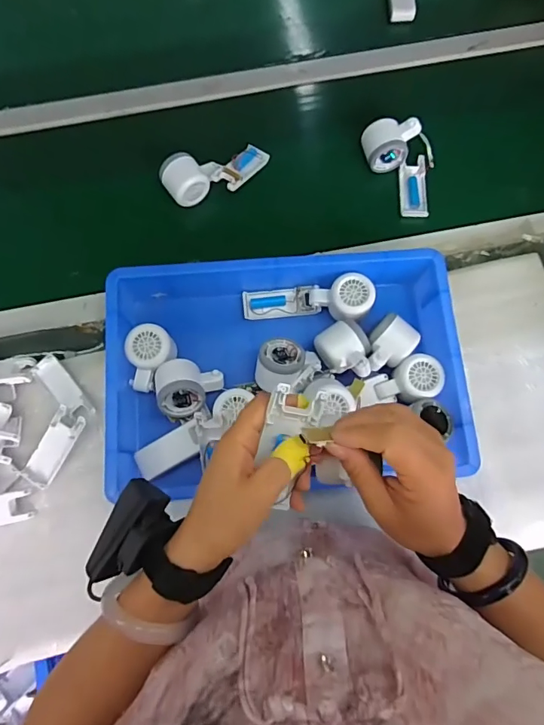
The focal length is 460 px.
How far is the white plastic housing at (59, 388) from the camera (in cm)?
61.0
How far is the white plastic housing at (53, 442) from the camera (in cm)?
59.8
